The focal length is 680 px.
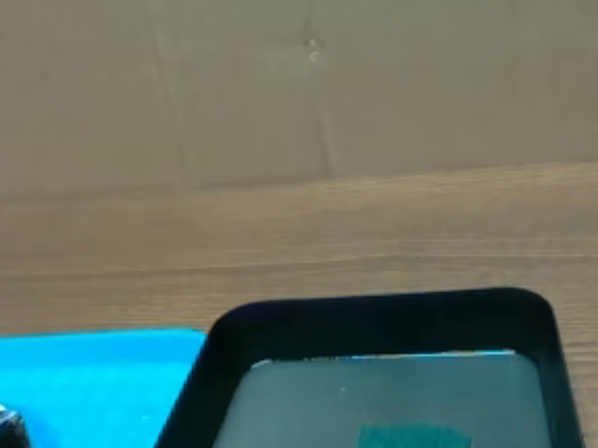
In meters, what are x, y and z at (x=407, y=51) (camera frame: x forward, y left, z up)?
(0.587, -0.097, 0.153)

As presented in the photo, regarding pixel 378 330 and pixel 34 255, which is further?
pixel 34 255

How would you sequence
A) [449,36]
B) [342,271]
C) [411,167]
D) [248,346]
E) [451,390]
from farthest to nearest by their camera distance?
[411,167], [449,36], [342,271], [248,346], [451,390]

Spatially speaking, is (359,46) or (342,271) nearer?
(342,271)

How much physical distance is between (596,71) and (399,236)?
22.7 centimetres

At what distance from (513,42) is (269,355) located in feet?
1.130

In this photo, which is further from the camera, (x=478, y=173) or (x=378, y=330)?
(x=478, y=173)

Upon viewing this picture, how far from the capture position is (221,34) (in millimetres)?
620

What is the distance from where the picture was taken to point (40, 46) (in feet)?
2.198

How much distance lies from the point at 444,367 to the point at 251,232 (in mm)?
252

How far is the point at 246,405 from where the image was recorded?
15.10 inches

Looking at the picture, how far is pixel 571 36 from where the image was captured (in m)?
0.549

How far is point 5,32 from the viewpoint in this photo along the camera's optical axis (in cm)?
67.2

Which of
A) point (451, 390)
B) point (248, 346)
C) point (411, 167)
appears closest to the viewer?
point (451, 390)

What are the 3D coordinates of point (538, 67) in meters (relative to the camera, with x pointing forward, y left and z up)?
(0.567, -0.208, 0.136)

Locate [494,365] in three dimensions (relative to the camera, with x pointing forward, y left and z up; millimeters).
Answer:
(373, -110, -79)

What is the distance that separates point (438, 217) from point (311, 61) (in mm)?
187

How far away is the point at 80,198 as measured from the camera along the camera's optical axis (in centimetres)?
73.1

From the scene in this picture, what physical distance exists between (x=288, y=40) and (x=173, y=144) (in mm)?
163

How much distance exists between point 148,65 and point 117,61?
0.104ft

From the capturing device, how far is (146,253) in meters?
0.584

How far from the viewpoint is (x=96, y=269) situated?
22.56 inches

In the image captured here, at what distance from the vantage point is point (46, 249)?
630 mm
